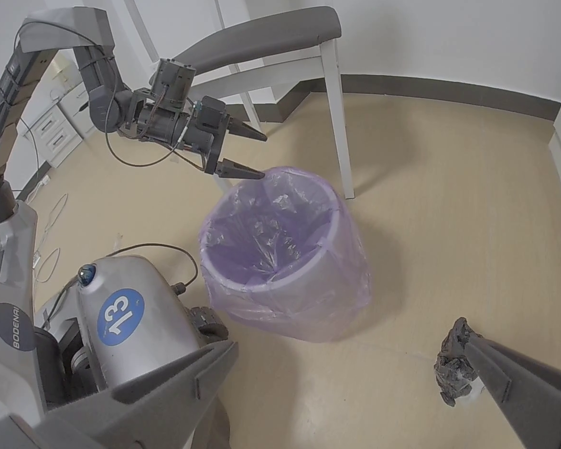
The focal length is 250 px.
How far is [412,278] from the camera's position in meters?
0.481

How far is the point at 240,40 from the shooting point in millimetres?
427

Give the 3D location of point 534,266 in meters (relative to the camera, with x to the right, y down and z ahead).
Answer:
(0.571, 0.104, 0.370)

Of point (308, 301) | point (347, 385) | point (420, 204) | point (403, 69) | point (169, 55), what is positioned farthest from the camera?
point (169, 55)

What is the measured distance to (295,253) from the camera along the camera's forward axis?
463 millimetres

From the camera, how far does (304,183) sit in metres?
0.409

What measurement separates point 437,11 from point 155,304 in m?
1.151

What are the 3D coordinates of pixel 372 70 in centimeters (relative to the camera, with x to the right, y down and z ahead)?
(36.3, -67.2, 90.7)

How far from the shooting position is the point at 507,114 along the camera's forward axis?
67.1 centimetres

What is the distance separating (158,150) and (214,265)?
1124mm

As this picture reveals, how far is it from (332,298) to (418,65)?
38.83 inches

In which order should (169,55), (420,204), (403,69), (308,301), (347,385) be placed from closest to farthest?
(308,301)
(347,385)
(420,204)
(403,69)
(169,55)

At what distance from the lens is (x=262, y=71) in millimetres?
428

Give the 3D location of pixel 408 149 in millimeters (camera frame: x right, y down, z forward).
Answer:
(408, -249, 711)

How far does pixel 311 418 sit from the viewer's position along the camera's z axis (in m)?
0.399

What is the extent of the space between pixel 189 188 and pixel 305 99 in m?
0.657

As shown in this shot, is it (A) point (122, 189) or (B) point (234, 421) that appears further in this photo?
(A) point (122, 189)

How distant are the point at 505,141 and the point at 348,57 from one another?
28.90 inches

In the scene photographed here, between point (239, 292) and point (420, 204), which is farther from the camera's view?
point (420, 204)

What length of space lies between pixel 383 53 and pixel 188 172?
92.8 centimetres

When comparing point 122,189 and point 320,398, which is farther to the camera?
point 122,189

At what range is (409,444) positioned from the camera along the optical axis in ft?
1.007

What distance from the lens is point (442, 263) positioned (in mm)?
472
